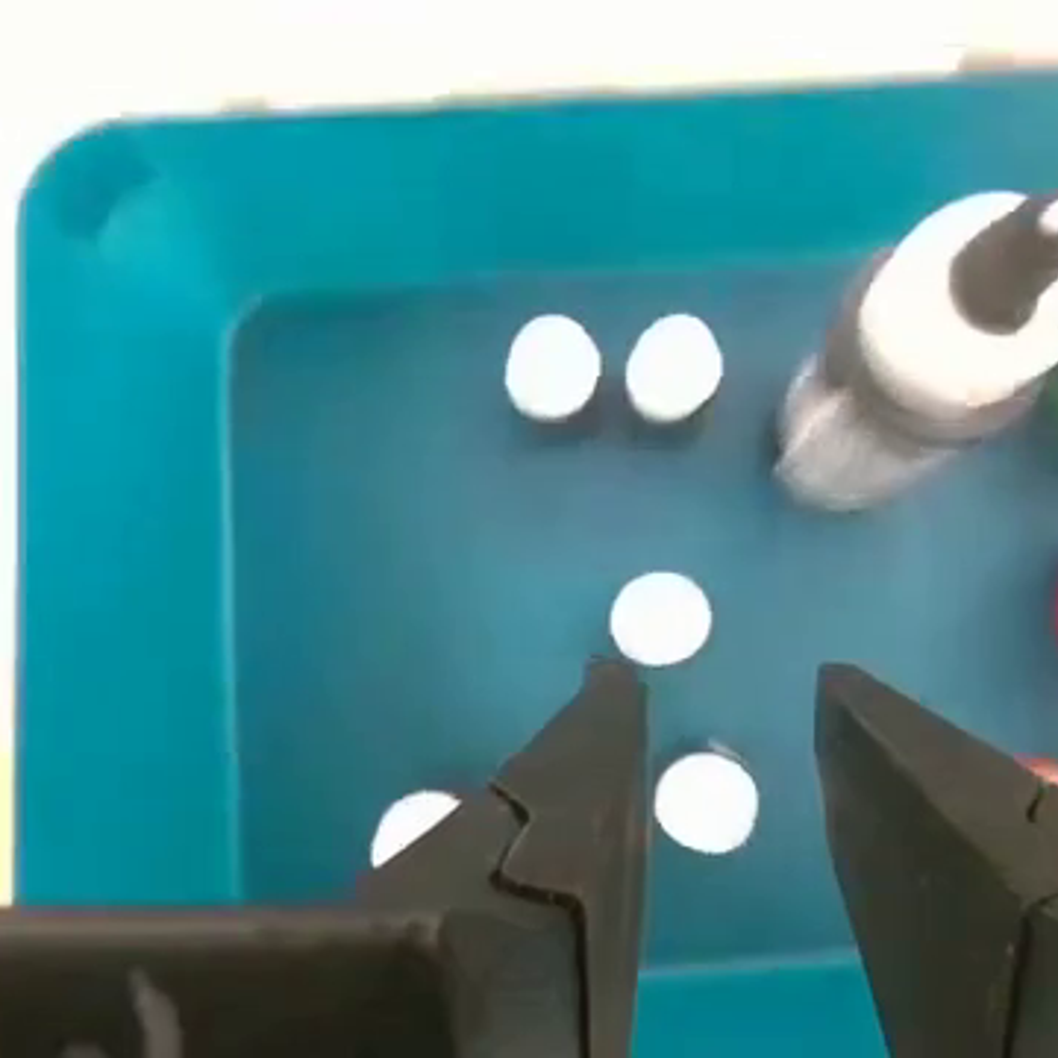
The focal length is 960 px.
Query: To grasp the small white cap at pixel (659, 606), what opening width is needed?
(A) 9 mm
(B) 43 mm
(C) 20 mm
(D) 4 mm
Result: (C)
